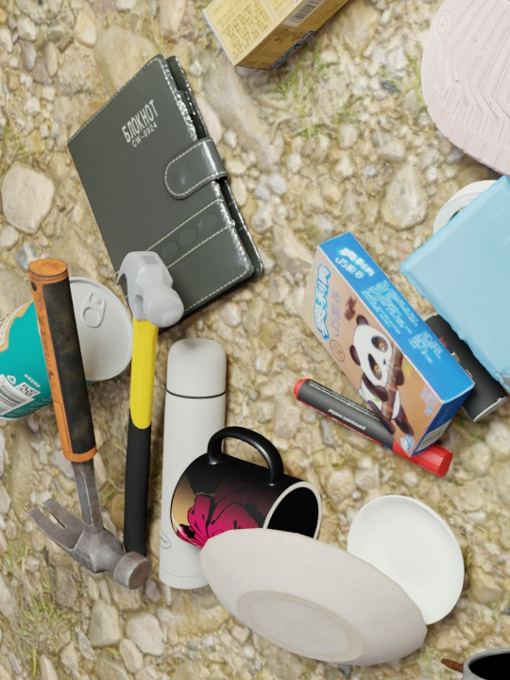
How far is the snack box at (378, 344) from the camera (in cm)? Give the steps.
Edges: (313, 257), (448, 426)
Actual size across the line of sight ≈ 15.9 cm
Apparent size = sqrt((448 - 313)^2 + (426 - 257)^2) = 216 px
Focal length ≈ 870 px
Depth = focal length * actual size / apparent size = 870 * 15.9 / 216 = 64.0 cm
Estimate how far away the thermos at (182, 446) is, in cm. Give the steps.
Edges: (199, 337), (184, 589)
Actual size across the line of sight ≈ 22.7 cm
Apparent size = sqrt((199 - 184)^2 + (589 - 337)^2) = 252 px
Depth = focal length * actual size / apparent size = 870 * 22.7 / 252 = 78.4 cm
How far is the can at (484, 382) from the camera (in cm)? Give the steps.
Edges: (425, 319), (496, 409)
Actual size across the line of sight ≈ 8.4 cm
Apparent size = sqrt((496 - 425)^2 + (409 - 319)^2) = 115 px
Depth = focal length * actual size / apparent size = 870 * 8.4 / 115 = 63.5 cm
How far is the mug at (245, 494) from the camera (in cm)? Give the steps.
Edges: (170, 501), (319, 500)
Actual size across the line of sight ≈ 12.5 cm
Apparent size = sqrt((319 - 170)^2 + (501 - 500)^2) = 149 px
Depth = focal length * actual size / apparent size = 870 * 12.5 / 149 = 73.0 cm
